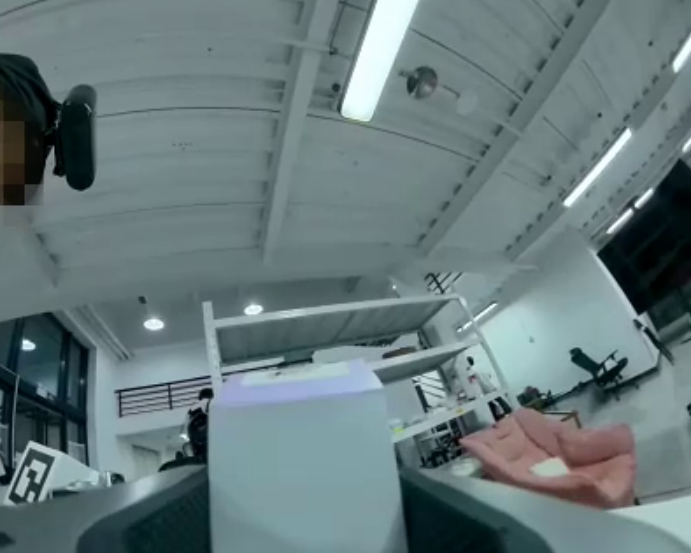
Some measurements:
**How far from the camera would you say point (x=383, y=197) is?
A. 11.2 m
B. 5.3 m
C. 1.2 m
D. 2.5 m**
D

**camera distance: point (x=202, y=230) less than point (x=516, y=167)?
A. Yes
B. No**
A

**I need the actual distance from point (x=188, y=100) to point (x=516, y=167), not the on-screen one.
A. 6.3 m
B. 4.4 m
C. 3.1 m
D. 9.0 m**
C

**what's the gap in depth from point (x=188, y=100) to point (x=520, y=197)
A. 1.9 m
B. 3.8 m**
A

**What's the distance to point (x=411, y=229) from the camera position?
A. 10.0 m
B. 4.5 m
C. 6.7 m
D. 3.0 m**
D

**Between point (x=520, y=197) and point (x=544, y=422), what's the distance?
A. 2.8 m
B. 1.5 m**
A

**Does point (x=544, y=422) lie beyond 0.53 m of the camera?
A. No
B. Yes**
B

